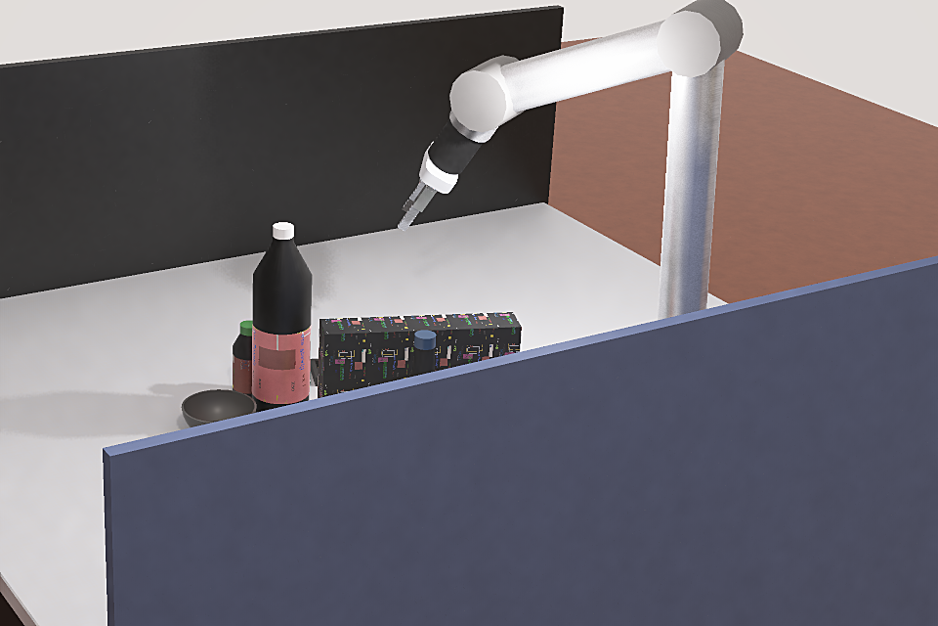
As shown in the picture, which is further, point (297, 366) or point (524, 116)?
point (524, 116)

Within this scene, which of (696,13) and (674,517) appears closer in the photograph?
(674,517)

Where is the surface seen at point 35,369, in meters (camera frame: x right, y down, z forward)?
(-0.692, 0.090, 2.813)

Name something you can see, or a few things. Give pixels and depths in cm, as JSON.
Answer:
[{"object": "bottle", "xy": [281, 324], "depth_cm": 261.0}]

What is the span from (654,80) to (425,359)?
18.322ft

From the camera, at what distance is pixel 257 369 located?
2655mm

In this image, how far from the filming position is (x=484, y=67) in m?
2.70

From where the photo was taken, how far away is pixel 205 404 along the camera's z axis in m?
2.68

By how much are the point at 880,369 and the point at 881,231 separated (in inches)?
154.43

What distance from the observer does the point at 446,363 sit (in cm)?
260.8

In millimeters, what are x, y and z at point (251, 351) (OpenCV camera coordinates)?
(-335, 60, 2717)

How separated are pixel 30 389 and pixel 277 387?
0.41m

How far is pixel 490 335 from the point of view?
2.60 metres

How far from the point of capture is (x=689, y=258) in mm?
2660

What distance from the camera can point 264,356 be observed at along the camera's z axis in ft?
8.65

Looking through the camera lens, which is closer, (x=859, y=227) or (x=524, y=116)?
(x=524, y=116)

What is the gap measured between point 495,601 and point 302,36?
135.6 centimetres

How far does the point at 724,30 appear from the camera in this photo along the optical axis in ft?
8.26
